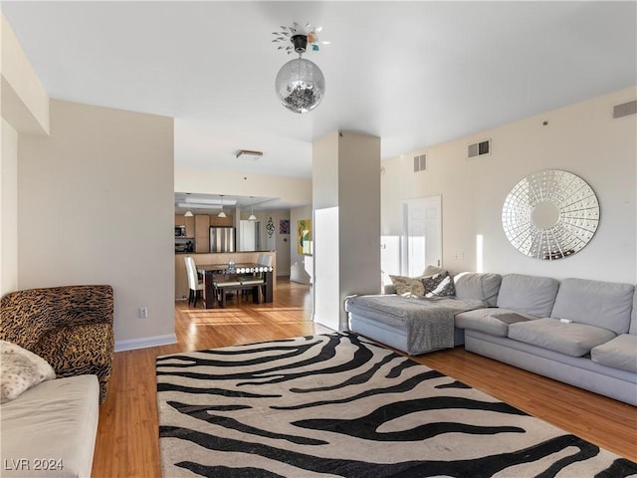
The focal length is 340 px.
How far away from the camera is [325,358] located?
12.4 feet

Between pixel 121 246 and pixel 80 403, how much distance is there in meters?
2.46

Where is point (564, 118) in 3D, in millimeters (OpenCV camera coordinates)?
(2865, -1406, 4004)

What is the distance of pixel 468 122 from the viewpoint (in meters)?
4.58

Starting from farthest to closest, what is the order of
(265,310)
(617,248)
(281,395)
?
(265,310), (617,248), (281,395)

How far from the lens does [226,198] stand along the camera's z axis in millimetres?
9023

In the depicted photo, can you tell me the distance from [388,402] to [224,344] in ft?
7.54

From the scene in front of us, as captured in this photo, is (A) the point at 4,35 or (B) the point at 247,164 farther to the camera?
(B) the point at 247,164

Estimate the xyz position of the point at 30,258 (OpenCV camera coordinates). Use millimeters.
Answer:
(-2998, 202, 3582)

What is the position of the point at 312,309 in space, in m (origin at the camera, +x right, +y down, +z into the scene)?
(-0.12, 1.26, 6.18)

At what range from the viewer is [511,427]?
7.84 ft

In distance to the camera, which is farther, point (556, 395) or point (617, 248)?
point (617, 248)

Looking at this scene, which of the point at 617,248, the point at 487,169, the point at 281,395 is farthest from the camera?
the point at 487,169

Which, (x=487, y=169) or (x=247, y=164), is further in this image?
(x=247, y=164)

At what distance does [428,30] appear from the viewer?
2.53 m

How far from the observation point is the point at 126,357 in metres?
3.78

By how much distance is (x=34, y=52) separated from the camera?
2.80 meters

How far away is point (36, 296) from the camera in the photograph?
3.24m

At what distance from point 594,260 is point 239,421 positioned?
155 inches

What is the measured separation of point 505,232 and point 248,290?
17.6 feet

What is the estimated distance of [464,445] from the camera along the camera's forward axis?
219 cm

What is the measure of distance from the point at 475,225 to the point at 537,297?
137cm

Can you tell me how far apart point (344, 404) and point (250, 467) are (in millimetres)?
968
